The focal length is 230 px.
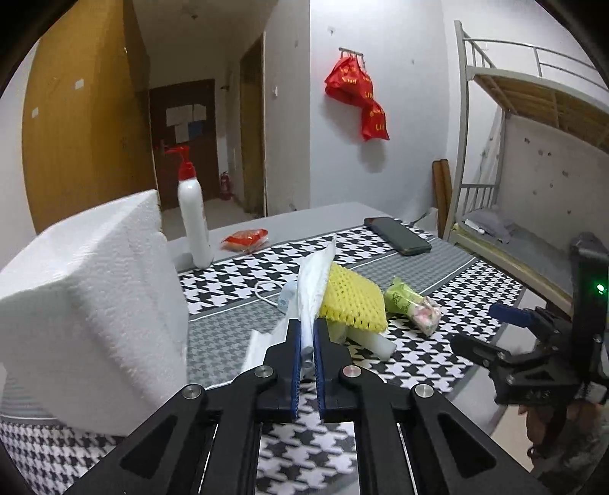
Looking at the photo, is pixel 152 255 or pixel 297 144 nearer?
pixel 152 255

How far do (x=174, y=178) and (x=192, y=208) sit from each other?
11.883 ft

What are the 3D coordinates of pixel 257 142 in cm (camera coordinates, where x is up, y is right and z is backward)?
(144.8, -58.3, -247.0)

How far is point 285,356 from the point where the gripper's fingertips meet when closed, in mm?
41

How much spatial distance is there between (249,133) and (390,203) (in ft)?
5.926

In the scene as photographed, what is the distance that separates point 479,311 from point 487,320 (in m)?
0.021

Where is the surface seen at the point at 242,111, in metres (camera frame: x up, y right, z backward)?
(1.784, -0.745, -2.231)

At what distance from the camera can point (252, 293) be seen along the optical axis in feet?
1.038

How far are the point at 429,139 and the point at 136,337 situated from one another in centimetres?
234.0

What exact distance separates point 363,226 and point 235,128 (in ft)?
9.416

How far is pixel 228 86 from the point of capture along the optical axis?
2541 millimetres

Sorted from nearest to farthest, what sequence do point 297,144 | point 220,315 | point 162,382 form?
point 162,382 < point 220,315 < point 297,144

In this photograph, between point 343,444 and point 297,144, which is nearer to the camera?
point 343,444

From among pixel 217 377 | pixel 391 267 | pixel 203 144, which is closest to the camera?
pixel 217 377

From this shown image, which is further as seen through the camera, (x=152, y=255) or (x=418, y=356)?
(x=418, y=356)

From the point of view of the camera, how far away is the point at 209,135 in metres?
3.062

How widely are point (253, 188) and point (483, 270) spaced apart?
2.764 meters

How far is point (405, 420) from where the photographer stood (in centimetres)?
6.1

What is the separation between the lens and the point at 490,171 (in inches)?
61.23

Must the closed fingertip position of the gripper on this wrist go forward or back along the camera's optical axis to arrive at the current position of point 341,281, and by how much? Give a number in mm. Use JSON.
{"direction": "forward", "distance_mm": 90}

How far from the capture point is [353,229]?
0.503 metres

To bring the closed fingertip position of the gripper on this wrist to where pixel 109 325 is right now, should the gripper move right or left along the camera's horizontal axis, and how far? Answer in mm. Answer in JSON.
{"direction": "left", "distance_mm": 99}

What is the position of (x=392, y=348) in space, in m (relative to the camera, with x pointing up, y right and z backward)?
(-0.086, 0.089, -0.219)

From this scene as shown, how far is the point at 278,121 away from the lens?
1548 mm

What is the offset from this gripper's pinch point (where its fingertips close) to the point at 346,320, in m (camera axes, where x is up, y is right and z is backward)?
(-0.009, 0.033, -0.052)

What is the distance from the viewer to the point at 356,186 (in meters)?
1.577

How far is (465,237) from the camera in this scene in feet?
3.951
